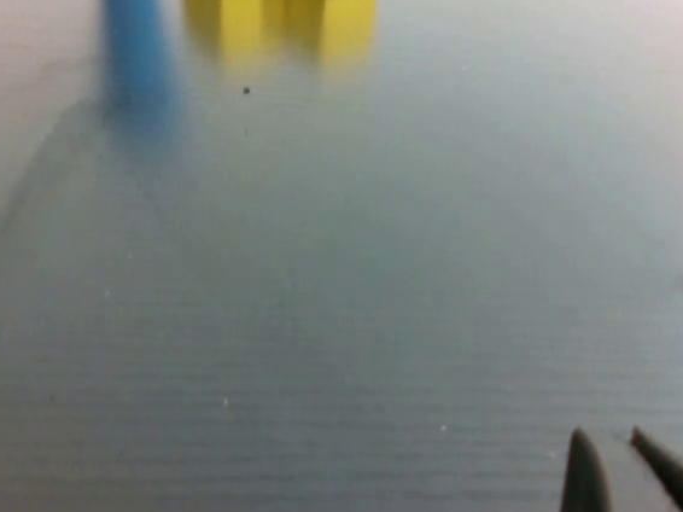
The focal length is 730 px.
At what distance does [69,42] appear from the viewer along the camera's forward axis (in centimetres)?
24.8

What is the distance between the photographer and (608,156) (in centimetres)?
22.8

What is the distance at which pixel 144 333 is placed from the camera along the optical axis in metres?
0.152

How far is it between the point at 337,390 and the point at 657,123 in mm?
162

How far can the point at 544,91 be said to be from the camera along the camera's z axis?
0.256 m

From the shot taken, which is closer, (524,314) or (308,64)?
(524,314)

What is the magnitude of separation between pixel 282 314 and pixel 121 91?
108 millimetres

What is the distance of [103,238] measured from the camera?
174mm

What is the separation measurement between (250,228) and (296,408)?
0.186ft

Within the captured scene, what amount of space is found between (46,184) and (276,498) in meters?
0.107

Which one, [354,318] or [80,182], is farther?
[80,182]

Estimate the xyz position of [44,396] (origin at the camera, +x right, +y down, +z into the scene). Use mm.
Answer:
(-56, 27, 138)

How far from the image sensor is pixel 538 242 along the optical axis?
191mm

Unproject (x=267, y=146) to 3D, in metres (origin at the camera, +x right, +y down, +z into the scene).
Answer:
(-0.022, -0.032, 0.213)

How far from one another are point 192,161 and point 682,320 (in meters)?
0.131

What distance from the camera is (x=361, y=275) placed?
17.4 centimetres

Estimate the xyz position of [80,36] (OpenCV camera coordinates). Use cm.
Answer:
(-9.0, -7.5, 25.3)

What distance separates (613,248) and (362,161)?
7.2 cm

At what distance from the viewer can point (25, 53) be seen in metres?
0.240

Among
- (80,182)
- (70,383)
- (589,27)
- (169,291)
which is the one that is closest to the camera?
(70,383)

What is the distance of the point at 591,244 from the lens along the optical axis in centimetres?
19.3

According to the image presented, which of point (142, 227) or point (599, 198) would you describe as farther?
point (599, 198)

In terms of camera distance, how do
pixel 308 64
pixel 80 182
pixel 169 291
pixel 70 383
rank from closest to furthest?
pixel 70 383 → pixel 169 291 → pixel 80 182 → pixel 308 64
